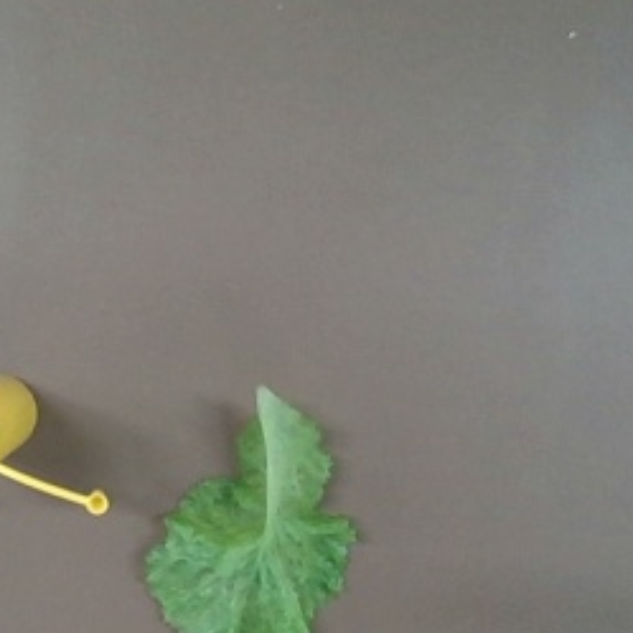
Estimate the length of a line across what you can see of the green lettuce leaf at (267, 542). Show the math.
True span ≈ 10.8 cm
Edge pixels: (191, 489), (337, 591)
Span in the image = sqrt((337 - 191)^2 + (591 - 489)^2) = 178 px
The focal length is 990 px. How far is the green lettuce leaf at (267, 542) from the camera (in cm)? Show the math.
Distance from the camera = focal length * true span / span in the image = 990 * 10.8 / 178 = 60.1 cm
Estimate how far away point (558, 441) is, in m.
0.586
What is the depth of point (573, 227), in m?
0.569
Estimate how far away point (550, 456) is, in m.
0.588
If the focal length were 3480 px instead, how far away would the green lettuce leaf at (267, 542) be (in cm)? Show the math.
Distance from the camera = focal length * true span / span in the image = 3480 * 10.8 / 178 = 211.1 cm
